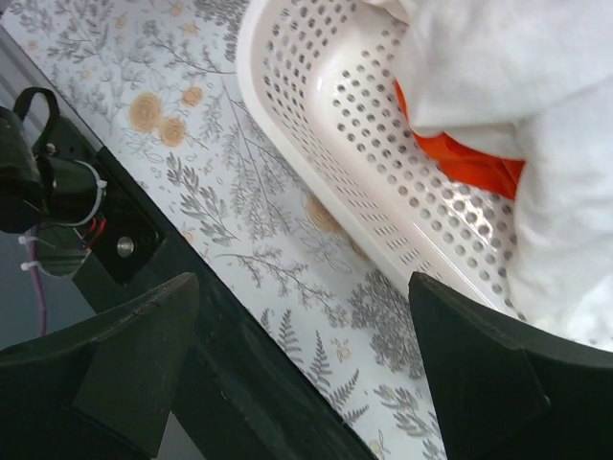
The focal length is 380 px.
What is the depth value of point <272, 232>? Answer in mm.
Close to 321 millimeters.
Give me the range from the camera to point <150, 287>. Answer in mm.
Estimated at 360 millimeters.
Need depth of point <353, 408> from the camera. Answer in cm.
Somewhere near 29.2 centimeters.
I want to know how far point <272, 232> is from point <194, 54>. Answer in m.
0.190 meters or so.
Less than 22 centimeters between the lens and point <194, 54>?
Nope.
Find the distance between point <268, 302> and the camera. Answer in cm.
31.9 centimeters or so.
